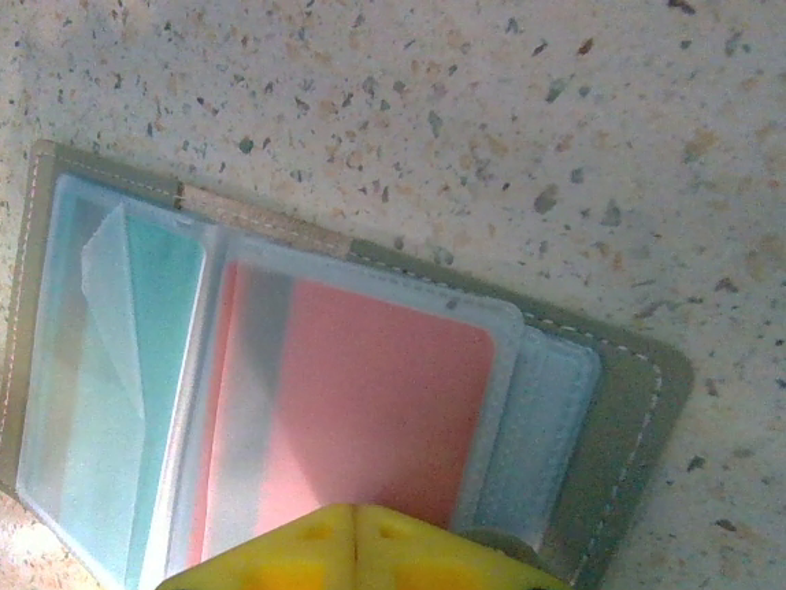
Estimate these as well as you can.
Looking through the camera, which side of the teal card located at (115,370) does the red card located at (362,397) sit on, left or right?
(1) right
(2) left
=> 1
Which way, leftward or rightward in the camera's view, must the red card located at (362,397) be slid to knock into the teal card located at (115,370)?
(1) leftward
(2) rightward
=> 1
